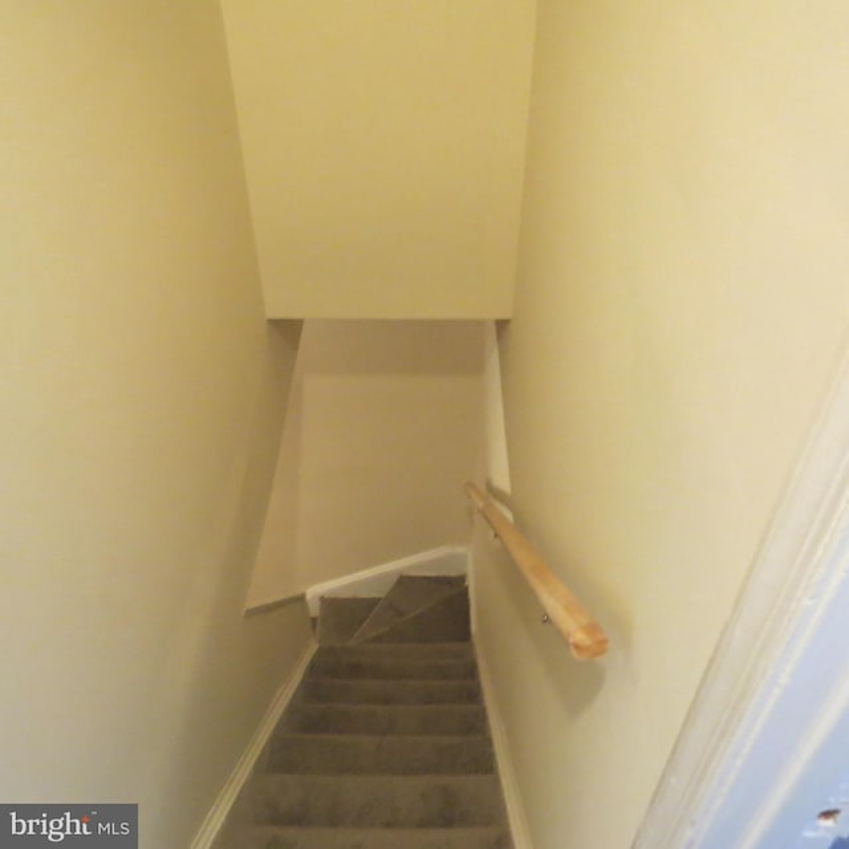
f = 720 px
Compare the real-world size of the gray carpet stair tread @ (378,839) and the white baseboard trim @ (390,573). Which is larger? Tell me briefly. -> It'd be the white baseboard trim.
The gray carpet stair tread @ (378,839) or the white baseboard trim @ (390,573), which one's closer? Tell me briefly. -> The gray carpet stair tread is nearer.
